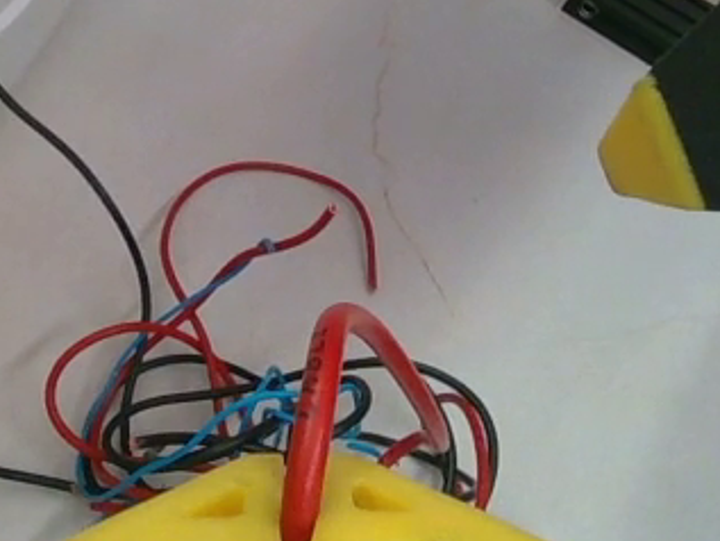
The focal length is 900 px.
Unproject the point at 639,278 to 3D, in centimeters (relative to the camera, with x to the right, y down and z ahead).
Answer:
(12.3, 0.3, 41.1)

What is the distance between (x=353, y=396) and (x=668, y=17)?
0.309 meters

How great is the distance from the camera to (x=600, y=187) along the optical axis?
1.430ft

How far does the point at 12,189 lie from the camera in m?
0.334

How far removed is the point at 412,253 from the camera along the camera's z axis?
0.379m

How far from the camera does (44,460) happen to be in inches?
11.23

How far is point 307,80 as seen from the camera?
0.417 m

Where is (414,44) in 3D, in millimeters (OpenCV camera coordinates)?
(28, -117, 456)

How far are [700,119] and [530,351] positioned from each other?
0.174 m

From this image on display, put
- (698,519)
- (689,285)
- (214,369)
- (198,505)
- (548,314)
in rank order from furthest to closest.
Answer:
(689,285)
(548,314)
(698,519)
(214,369)
(198,505)

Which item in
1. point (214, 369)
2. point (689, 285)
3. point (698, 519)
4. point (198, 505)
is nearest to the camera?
point (198, 505)

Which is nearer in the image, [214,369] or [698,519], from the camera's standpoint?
[214,369]

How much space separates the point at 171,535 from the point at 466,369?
0.936 ft

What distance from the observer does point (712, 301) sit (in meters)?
0.416

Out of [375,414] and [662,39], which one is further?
[662,39]

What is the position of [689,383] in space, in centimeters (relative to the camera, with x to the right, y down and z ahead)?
(13.4, 4.5, 38.5)

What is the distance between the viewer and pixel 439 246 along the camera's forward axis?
1.264 ft

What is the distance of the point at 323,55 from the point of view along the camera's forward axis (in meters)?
0.430

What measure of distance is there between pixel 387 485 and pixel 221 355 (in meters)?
0.244

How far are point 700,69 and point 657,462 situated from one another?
0.195m

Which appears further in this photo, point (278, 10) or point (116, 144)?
point (278, 10)

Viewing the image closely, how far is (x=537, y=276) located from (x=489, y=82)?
0.116 metres

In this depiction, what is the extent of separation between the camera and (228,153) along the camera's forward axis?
0.378m
